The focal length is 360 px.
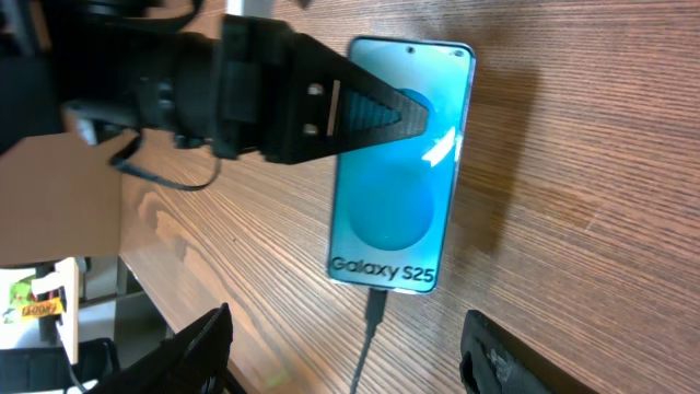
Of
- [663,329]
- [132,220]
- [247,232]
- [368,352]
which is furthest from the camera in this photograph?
[132,220]

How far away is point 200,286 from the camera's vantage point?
1.723 ft

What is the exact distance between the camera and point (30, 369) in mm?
1904

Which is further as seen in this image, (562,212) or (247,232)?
(247,232)

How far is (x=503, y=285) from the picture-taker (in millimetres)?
228

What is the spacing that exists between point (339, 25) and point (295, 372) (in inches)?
13.78

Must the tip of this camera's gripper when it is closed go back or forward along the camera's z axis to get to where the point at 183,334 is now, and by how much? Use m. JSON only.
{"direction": "back", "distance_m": 0.020}

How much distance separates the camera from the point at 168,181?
57.6 cm

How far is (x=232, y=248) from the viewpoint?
0.45m

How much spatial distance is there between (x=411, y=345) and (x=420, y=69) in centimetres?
20.7

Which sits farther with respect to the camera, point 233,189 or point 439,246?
point 233,189

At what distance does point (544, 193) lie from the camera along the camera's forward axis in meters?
0.21

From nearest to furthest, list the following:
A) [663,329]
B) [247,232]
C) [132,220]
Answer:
[663,329] → [247,232] → [132,220]

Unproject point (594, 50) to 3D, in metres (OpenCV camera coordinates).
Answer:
(0.133, -0.078, 0.188)

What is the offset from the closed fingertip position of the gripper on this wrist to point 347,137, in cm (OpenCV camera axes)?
(0.1, -6.5, 9.0)

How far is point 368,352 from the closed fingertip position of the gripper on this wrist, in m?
0.24

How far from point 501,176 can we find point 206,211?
403 millimetres

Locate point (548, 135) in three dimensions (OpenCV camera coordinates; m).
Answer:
(0.118, -0.036, 0.205)

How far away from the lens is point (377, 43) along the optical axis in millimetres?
181

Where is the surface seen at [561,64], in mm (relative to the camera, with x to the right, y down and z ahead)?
(122, -75, 199)

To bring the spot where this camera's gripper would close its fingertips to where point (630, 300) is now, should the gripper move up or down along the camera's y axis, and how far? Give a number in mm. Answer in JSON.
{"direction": "down", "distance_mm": 20}

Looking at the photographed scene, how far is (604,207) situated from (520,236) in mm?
47

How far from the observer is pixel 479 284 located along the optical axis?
0.24 meters

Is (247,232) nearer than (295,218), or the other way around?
(295,218)

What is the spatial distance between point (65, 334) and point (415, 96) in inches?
91.17

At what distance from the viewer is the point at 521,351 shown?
0.226 ft

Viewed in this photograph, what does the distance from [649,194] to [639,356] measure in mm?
85
